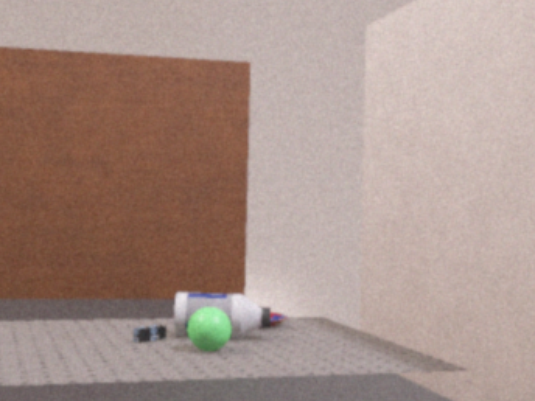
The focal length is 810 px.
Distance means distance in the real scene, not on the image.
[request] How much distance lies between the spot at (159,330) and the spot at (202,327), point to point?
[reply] Approx. 11.5 centimetres
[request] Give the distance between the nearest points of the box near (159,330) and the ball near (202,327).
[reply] Approx. 7.0 centimetres
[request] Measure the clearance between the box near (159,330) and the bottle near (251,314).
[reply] Approx. 1.1 centimetres
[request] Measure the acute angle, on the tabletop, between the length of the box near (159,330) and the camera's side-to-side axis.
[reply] Approx. 52 degrees
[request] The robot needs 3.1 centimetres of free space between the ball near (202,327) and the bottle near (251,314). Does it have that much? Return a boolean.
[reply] True
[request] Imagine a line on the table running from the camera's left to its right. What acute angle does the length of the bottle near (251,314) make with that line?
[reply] Approx. 0 degrees
